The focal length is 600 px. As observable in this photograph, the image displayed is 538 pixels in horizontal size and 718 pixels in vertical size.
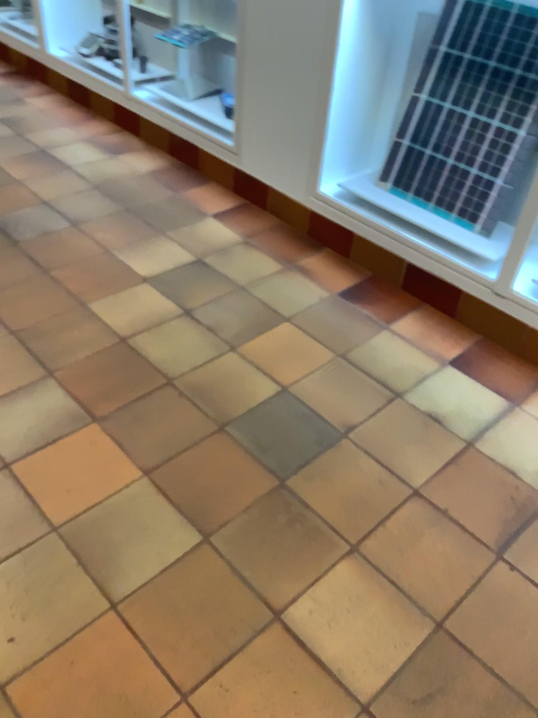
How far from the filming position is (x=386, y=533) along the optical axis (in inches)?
58.5

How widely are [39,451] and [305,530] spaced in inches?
28.7

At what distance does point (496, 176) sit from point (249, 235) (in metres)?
0.99

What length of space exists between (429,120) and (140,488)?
5.46ft

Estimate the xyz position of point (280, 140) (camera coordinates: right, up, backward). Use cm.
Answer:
(5, 87, -248)

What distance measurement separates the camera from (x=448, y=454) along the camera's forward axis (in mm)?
1692

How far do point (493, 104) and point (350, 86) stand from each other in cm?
57

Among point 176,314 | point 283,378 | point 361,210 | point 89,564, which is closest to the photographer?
point 89,564

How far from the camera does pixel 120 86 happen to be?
329 centimetres

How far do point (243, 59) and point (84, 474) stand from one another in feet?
5.88

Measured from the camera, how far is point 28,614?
1.27 metres

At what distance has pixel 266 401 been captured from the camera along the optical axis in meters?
1.81

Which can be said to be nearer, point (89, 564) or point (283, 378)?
point (89, 564)

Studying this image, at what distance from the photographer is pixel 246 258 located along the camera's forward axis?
2.42 m

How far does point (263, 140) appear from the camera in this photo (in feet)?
8.40

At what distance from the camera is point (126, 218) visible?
2568 millimetres

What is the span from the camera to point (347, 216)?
2.37 m

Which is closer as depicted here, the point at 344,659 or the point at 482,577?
the point at 344,659

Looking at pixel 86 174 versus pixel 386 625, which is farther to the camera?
pixel 86 174

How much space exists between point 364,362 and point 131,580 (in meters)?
1.00

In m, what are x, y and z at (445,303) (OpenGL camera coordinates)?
(0.65, 0.18, -2.20)

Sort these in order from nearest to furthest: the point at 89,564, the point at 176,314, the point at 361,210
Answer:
the point at 89,564, the point at 176,314, the point at 361,210

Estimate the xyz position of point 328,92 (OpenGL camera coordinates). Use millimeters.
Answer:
(220, 950, -2215)
